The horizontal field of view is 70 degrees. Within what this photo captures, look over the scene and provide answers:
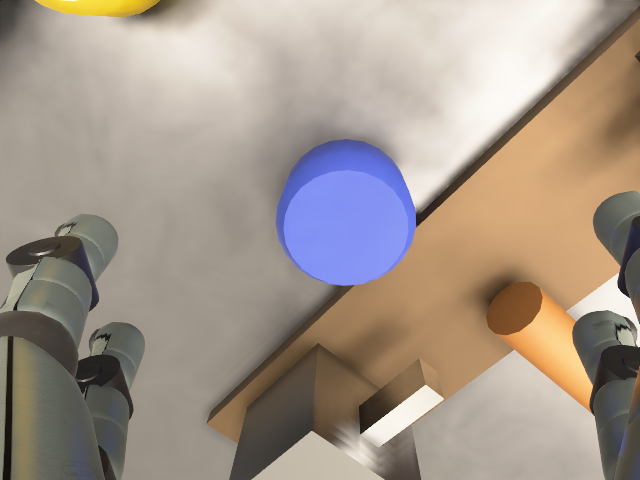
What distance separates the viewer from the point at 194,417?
0.947ft

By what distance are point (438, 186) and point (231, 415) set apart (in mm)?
179

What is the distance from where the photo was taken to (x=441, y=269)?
8.91 inches

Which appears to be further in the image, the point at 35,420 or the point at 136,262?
the point at 136,262

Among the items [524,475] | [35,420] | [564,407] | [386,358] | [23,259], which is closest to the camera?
[35,420]

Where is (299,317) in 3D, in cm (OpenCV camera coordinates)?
(-1.1, 4.3, 25.4)

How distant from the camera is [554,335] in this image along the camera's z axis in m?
0.205

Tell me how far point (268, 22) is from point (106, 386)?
0.502 feet

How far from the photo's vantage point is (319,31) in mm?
193

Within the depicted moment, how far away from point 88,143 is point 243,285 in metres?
0.103

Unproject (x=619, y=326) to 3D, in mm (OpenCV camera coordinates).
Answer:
(84, 24, 128)

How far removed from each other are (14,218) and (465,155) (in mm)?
229

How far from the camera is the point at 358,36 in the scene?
0.633ft

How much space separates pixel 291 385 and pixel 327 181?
12.0 cm

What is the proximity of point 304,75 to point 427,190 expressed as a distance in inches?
3.09

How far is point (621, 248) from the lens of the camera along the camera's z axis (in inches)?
4.17

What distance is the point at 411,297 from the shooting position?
0.234 m

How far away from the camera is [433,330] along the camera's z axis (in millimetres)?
242

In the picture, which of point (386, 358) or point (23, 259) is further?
point (386, 358)

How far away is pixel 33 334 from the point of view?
7.6 centimetres

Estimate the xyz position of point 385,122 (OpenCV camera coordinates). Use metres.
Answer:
(0.030, -0.053, 0.207)

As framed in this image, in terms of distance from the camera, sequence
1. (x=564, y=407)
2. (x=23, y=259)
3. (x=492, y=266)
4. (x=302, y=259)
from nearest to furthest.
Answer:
1. (x=23, y=259)
2. (x=302, y=259)
3. (x=492, y=266)
4. (x=564, y=407)
